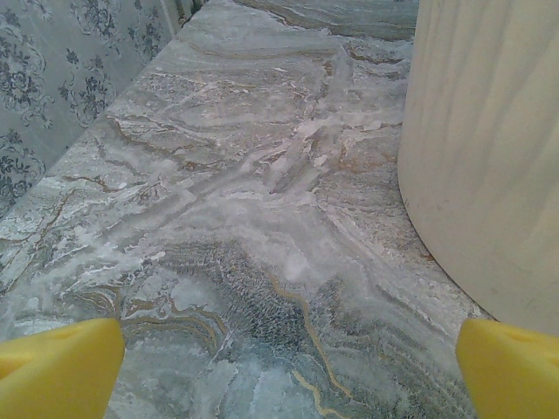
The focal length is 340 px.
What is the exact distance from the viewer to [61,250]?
187 mm

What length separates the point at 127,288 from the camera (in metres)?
0.17

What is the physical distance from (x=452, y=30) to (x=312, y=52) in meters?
0.21

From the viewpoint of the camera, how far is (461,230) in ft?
0.45

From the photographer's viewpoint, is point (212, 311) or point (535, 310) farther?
point (212, 311)

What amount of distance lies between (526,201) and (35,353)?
0.13 metres

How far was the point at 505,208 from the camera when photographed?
0.360 feet

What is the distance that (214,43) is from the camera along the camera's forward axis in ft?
1.06

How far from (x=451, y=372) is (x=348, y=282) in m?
0.05

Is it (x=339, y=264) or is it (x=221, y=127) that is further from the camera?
(x=221, y=127)

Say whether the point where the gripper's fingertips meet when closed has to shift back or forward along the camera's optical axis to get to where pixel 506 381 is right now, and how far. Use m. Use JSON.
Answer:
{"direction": "back", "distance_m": 0.020}

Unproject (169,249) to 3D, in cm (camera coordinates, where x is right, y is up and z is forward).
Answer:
(-6.1, -2.1, 18.2)

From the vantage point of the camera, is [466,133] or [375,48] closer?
[466,133]

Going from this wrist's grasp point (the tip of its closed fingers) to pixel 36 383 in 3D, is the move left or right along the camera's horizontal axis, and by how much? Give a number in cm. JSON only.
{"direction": "left", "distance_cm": 4.8}

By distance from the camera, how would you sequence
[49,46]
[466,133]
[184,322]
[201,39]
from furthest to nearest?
[201,39], [49,46], [184,322], [466,133]

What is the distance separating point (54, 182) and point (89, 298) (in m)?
0.10

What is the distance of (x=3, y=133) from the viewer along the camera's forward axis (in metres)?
0.26

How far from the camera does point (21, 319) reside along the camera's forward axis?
0.16 m

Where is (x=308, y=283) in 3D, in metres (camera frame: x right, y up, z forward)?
(0.012, -0.035, 0.164)

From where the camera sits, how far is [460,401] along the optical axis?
128 millimetres

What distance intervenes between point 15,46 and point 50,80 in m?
0.03

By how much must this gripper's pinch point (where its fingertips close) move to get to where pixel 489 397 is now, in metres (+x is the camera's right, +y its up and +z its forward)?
(0.047, -0.009, -0.014)

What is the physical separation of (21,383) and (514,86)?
0.13m

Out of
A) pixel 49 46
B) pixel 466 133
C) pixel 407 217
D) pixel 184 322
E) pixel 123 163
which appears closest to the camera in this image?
pixel 466 133

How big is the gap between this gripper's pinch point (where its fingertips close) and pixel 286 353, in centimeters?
5.8

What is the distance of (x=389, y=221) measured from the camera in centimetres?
18.2

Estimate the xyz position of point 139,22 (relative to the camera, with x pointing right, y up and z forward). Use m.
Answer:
(-0.160, 0.208, 0.376)
